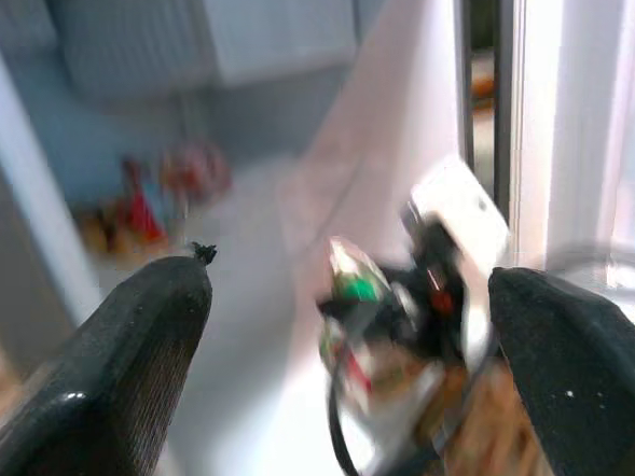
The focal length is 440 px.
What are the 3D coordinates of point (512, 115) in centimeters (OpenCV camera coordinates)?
(17.4, -10.9, 39.2)

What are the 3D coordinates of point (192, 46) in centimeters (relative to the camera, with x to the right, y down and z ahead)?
(-9.3, -14.2, 32.2)

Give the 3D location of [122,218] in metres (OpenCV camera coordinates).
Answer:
(-0.134, -0.014, 0.299)

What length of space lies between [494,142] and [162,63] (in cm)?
29.6

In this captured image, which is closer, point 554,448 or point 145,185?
point 554,448

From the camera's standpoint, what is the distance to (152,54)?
336 mm

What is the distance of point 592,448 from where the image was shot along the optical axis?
0.223 feet

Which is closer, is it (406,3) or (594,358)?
(594,358)

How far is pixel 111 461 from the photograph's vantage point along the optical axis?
0.06 metres

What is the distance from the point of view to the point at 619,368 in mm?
62

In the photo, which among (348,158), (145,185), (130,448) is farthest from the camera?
(348,158)

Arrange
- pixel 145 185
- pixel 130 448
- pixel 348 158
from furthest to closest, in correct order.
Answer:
pixel 348 158, pixel 145 185, pixel 130 448

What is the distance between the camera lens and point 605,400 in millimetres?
64

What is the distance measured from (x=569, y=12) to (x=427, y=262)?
0.26m

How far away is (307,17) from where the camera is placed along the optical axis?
1.237 feet

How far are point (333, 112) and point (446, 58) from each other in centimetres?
13.1

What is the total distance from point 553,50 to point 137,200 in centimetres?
34.6

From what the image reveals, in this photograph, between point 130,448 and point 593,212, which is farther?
point 593,212

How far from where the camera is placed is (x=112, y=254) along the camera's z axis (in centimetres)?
29.4

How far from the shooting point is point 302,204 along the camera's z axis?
0.51 meters

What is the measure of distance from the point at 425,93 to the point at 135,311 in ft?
1.33

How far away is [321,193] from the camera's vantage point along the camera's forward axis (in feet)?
1.70

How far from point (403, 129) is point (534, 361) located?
0.39m
